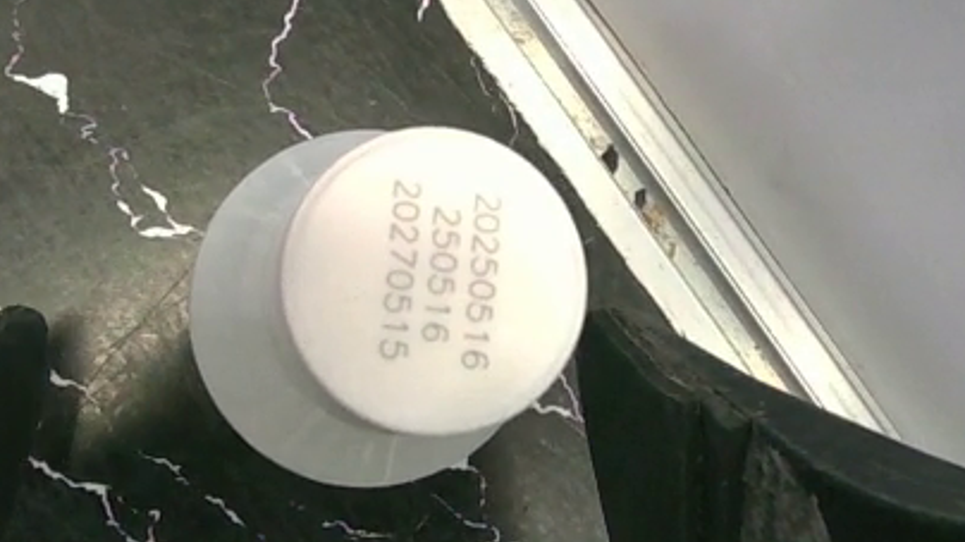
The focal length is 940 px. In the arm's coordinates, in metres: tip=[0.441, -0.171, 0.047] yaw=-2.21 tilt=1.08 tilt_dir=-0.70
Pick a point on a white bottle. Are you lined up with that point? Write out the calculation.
White bottle: pixel (390, 282)
Spot straight below the gripper: (311, 324)
Gap right in the image ≈ 0.001 m
Gap up in the image ≈ -0.002 m
Image right, in the arm's axes = (cos(yaw), sin(yaw)) = (cos(-2.21), sin(-2.21)) = (-0.597, -0.803)
Image up, in the arm's axes = (-sin(yaw), cos(yaw)) = (0.803, -0.597)
Move = gap right × image right + gap up × image up = 0.001 × (-0.597, -0.803) + (-0.002) × (0.803, -0.597) = (-0.002, 0.000) m
Target = tip + move = (0.441, -0.171) + (-0.002, 0.000) = (0.439, -0.171) m
Length of the move = √((-0.002)² + 0.000²) = 0.002 m
Lined up (within 0.02 m)? 0.002 < 0.02, so yes
